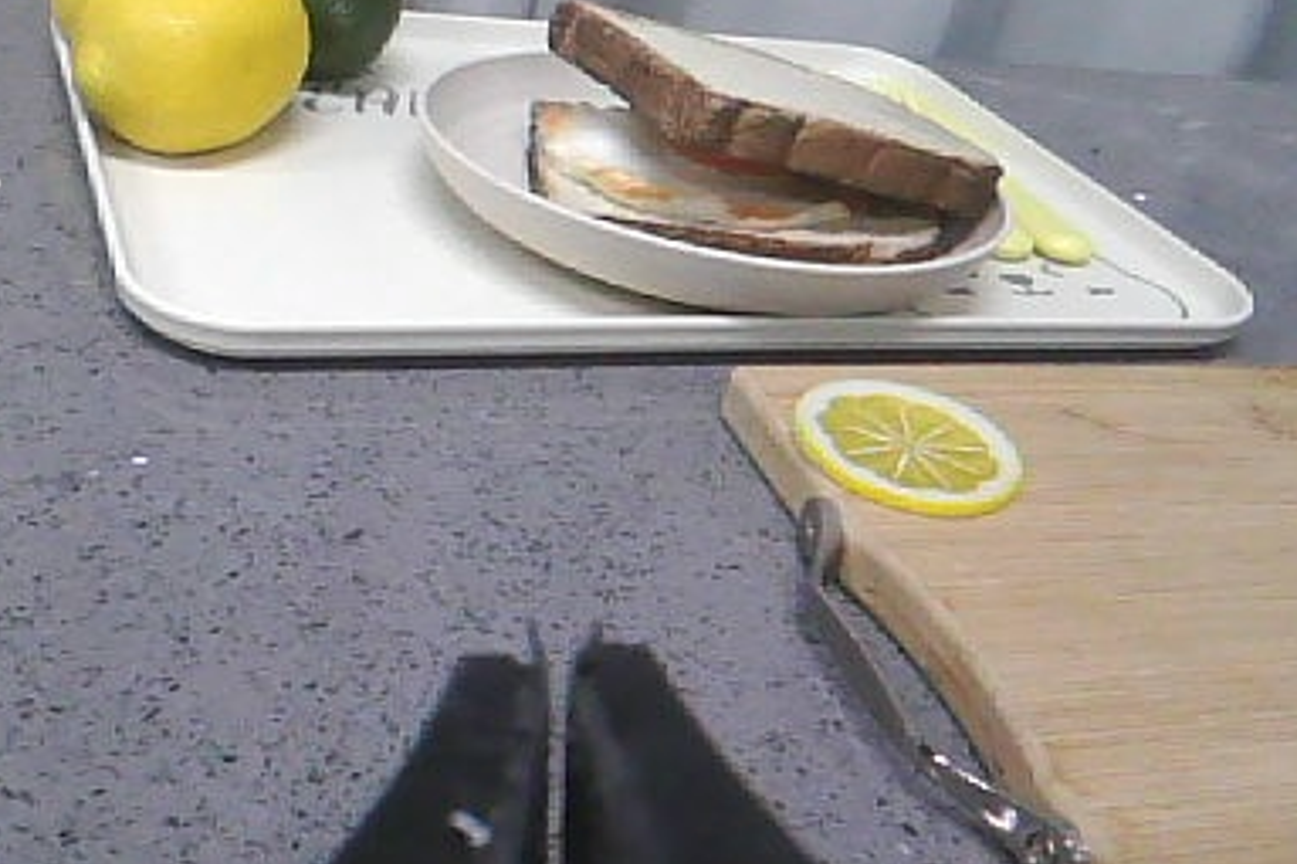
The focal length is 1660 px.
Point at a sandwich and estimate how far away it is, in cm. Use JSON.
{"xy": [733, 144], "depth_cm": 48.3}
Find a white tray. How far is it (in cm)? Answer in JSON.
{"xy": [313, 242], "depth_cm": 49.9}
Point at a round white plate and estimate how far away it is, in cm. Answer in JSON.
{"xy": [475, 106], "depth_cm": 58.8}
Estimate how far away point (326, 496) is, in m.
0.382
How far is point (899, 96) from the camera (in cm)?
71.2
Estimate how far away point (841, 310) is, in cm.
49.4
